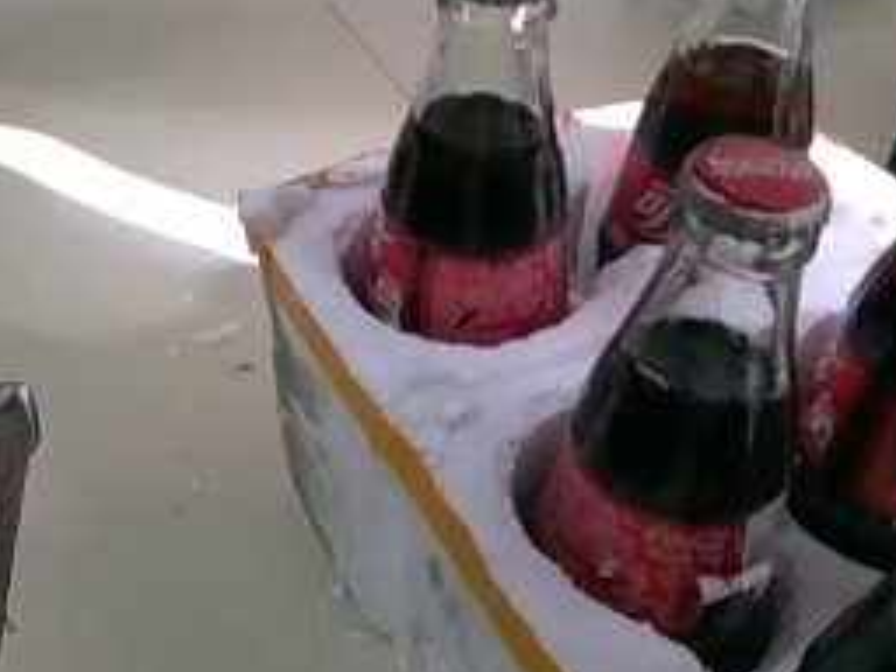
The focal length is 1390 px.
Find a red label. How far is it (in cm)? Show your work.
Location: (649, 565)
Edges: (540, 502), (723, 583)
Apparent size = √((723 - 540)² + (583 - 502)²) = 200 px
Physical size ≈ 4.1 cm
Depth = focal length · physical size / apparent size = 1390 · 4.1 / 200 = 28.5 cm
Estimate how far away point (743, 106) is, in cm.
35.7
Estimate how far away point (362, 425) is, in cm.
33.1
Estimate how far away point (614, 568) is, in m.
0.286
